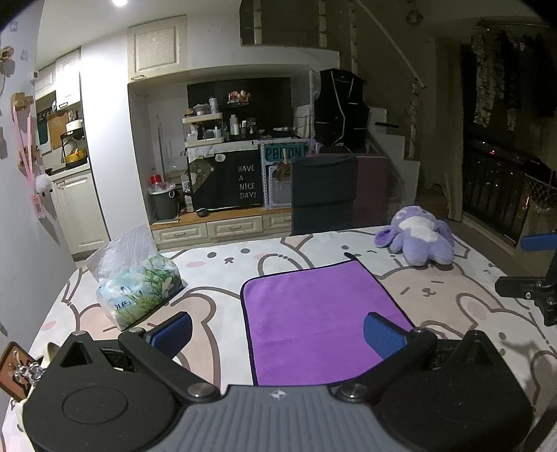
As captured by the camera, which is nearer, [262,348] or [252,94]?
[262,348]

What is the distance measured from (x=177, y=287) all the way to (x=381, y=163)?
194.5cm

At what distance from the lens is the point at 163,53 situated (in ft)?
4.453

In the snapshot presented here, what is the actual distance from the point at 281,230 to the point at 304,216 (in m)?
0.961

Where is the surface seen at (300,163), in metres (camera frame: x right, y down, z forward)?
(0.113, -0.439, 1.217)

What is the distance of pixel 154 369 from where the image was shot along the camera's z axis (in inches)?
2.63

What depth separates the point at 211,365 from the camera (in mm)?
375

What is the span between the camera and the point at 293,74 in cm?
197.2

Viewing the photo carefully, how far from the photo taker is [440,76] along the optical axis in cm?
203.6

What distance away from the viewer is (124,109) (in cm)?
152.3

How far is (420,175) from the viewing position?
107.42 inches

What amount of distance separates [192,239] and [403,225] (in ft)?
6.263

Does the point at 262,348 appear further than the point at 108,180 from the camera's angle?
No

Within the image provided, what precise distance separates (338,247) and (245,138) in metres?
1.659

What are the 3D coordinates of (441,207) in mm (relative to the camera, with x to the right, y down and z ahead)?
(1921, -549, 2584)

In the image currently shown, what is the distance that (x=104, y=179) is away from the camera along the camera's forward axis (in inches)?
69.43

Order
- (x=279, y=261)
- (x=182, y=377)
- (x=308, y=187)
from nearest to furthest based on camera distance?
(x=182, y=377) < (x=279, y=261) < (x=308, y=187)

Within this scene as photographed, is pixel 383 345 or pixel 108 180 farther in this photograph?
pixel 108 180

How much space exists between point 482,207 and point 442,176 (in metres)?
0.647

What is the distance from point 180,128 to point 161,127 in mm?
193

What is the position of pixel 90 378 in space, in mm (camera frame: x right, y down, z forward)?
(-53, 35, 53)

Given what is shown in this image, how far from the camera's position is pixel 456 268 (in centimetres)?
56.2

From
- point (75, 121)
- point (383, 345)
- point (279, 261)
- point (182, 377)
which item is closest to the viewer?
point (182, 377)
